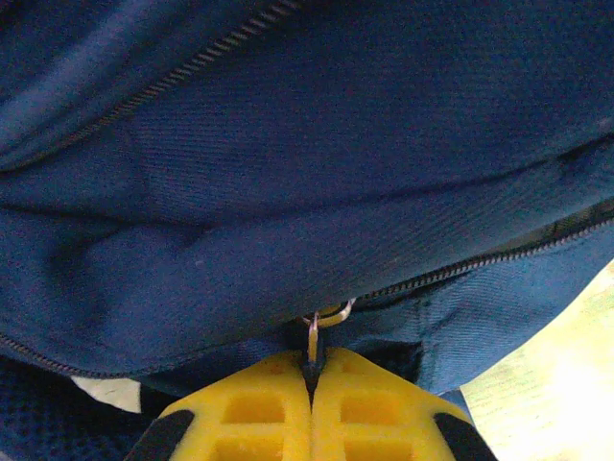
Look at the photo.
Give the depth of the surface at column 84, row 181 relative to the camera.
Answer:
8.1 cm
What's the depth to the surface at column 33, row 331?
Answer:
8.6 cm
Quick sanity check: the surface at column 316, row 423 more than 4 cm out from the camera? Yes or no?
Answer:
Yes
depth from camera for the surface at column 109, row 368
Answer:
8.4 cm
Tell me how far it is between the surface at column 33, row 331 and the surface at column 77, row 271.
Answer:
1.6 cm
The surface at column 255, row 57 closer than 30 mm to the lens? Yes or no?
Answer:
No
